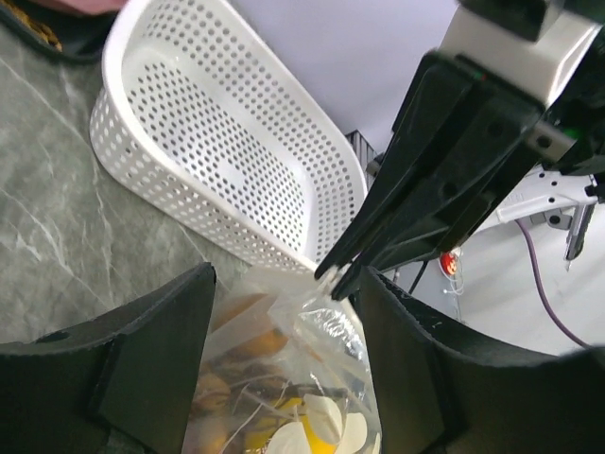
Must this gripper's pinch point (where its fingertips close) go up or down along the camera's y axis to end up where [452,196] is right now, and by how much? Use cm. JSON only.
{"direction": "up", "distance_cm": 3.3}

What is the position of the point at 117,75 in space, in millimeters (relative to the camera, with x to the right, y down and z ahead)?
(-124, -104, 248)

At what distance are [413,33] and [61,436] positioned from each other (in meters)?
0.738

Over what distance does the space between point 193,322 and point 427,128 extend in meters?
0.136

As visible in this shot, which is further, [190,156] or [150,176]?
[190,156]

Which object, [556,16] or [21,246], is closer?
[556,16]

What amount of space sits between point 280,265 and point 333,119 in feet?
1.695

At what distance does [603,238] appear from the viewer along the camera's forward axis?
119.9cm

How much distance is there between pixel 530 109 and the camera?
0.157m

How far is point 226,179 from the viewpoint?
0.426 meters

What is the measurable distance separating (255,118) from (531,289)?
135.3 cm

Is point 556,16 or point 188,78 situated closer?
point 556,16

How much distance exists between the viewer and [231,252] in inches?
15.36

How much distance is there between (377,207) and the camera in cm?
19.0

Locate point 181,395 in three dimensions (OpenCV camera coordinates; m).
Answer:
(-0.036, 0.050, 0.110)

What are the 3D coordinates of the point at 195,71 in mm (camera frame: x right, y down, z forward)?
(-125, -186, 433)

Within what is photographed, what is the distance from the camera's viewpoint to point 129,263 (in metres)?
0.308

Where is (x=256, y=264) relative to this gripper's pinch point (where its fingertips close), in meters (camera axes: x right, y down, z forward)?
(-0.043, 0.020, 0.256)

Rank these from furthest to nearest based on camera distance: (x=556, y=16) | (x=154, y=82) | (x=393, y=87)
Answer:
(x=393, y=87), (x=154, y=82), (x=556, y=16)

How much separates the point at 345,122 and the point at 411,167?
664mm

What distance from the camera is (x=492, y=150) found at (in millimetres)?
162

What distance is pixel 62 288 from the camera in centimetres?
26.2

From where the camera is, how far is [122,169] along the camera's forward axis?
294mm

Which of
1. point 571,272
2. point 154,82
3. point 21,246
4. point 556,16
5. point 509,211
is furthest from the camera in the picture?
point 571,272

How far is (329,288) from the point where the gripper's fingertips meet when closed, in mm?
53

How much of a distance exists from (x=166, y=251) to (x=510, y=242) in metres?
1.194

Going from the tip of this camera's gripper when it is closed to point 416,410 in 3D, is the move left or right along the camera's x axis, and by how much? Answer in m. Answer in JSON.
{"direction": "right", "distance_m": 0.030}
